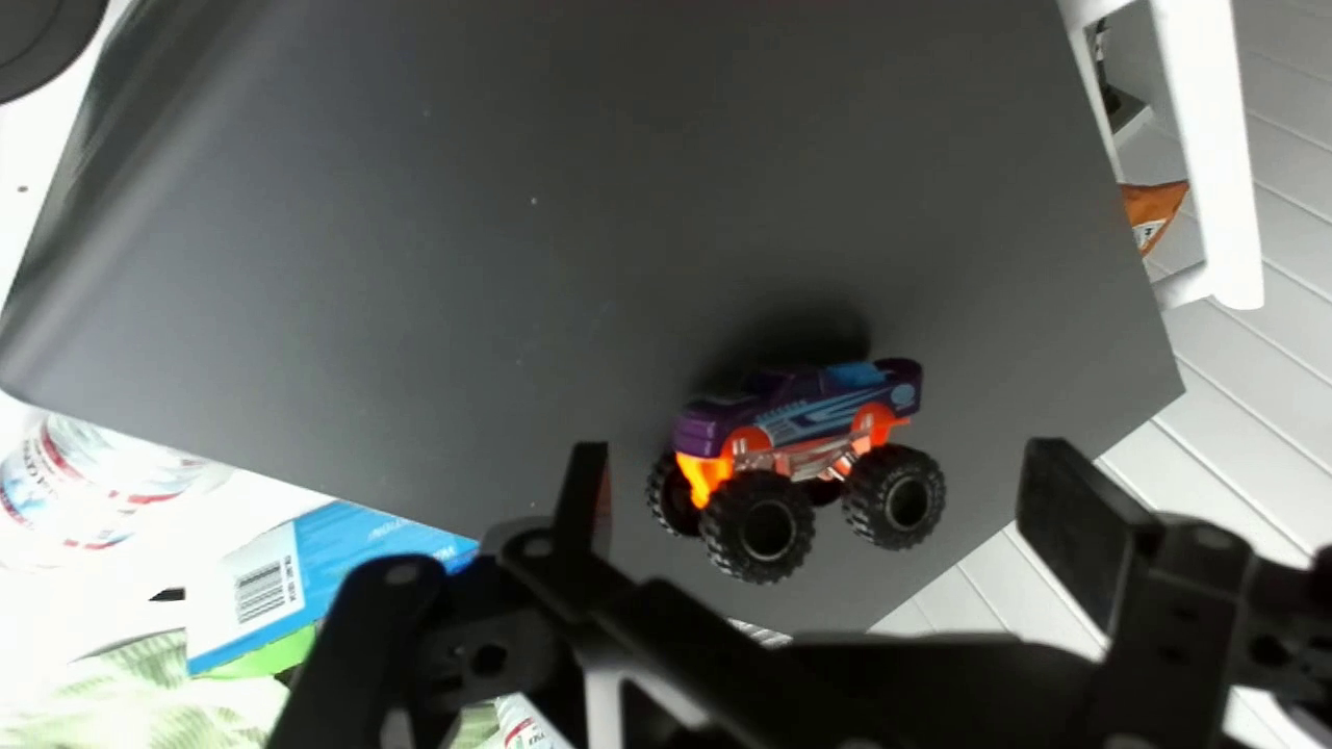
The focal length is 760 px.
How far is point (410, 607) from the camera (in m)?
0.099
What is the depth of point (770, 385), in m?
0.200
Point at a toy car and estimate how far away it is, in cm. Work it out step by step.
Location: (784, 440)
Endpoints: (649, 500), (908, 447)
Apparent size = √((908 - 649)² + (500 - 447)²) = 264 px
True size ≈ 7.1 cm
Depth = focal length × true size / apparent size = 760 × 7.1 / 264 = 20.4 cm
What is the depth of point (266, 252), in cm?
14.3
